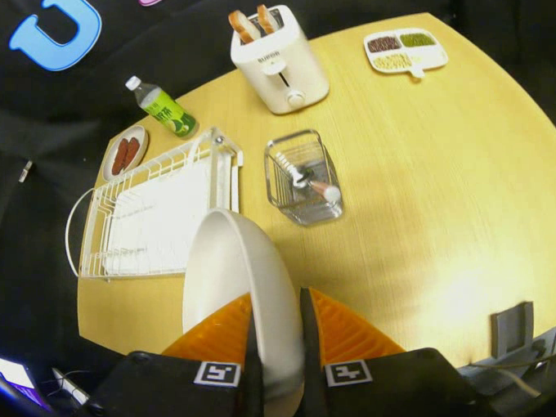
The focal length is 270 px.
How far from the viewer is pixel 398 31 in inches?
15.87

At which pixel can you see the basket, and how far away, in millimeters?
[302,177], 367 millimeters

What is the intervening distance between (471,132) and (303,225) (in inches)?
11.29

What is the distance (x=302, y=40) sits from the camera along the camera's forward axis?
33.2 cm

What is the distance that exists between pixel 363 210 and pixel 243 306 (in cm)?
24.8

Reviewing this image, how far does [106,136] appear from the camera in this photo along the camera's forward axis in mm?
874

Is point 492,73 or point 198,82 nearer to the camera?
point 492,73

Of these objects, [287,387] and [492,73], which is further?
[492,73]

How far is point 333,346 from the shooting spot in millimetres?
89

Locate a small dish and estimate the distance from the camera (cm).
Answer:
[125,152], 66.2 cm

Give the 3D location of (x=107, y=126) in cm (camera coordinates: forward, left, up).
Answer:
(82.2, 65.2, 33.9)

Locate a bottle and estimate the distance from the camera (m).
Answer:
[162,108], 0.481 m

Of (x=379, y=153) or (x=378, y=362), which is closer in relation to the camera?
(x=378, y=362)

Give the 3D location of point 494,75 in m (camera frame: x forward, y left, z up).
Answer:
(0.290, -0.375, 0.252)

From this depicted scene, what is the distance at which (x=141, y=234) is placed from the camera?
1.665 ft

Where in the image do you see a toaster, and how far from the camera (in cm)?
[280,68], 34.3 cm

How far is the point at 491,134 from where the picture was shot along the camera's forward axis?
0.900ft

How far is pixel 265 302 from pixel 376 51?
53.1cm

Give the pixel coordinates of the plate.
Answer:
(239, 282)

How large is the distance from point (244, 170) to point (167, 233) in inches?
7.83

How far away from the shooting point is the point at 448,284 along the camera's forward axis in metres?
0.25

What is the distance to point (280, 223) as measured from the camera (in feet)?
1.25

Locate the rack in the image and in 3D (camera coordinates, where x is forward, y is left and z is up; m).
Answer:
(149, 208), at (0.526, 0.274, -0.004)
